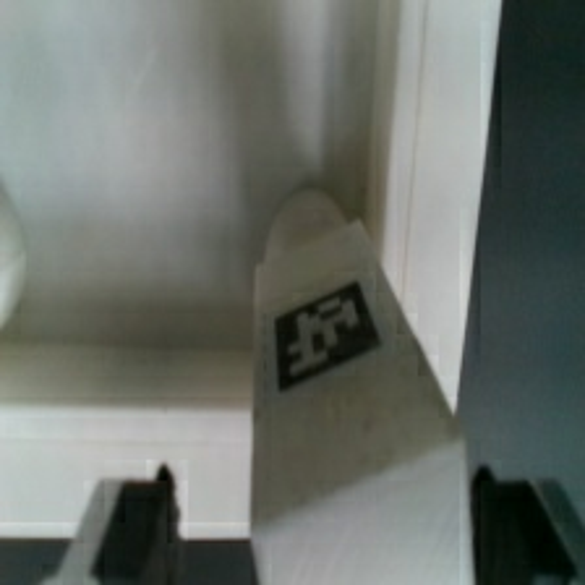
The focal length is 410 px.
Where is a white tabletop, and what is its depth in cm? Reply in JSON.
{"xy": [158, 184], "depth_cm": 14.1}
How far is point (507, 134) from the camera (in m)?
0.148
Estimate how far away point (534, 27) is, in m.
0.142
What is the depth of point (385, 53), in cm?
12.7
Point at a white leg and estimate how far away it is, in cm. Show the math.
Pixel: (335, 393)
Edge pixels: (254, 387), (440, 387)
Apparent size = 440 - 254 = 186 px
Actual size: about 3.4 cm
Distance from the camera = focal length * actual size / apparent size = 410 * 3.4 / 186 = 7.5 cm
